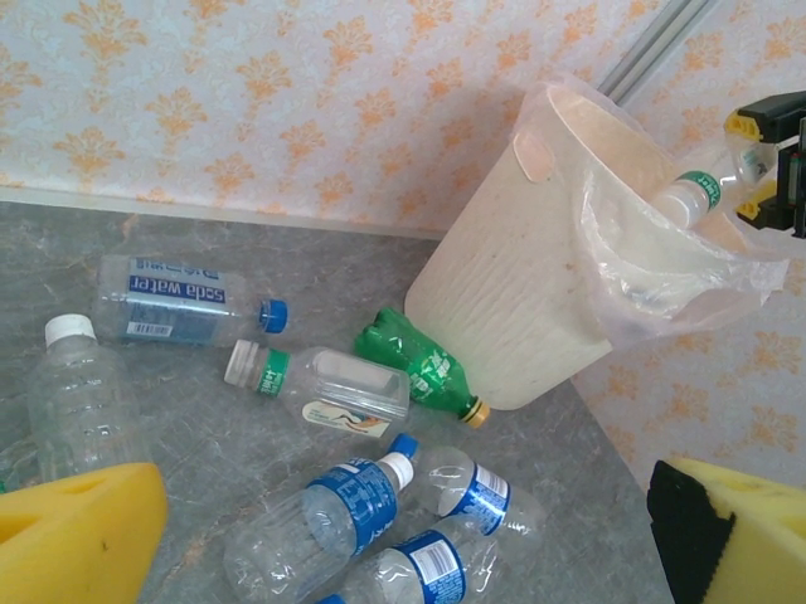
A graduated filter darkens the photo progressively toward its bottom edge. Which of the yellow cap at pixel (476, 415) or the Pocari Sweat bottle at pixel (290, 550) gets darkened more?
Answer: The Pocari Sweat bottle
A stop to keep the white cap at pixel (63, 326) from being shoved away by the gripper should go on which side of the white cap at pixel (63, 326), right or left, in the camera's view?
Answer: Left
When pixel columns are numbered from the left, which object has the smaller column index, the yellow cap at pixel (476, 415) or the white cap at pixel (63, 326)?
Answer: The white cap
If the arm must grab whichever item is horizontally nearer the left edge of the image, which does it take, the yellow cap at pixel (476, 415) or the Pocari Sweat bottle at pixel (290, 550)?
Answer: The Pocari Sweat bottle
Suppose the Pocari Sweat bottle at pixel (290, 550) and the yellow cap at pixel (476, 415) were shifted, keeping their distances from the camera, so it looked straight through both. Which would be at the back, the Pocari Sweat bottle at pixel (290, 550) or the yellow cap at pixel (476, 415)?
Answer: The yellow cap
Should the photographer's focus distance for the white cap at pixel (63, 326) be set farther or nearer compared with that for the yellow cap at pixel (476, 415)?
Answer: Nearer
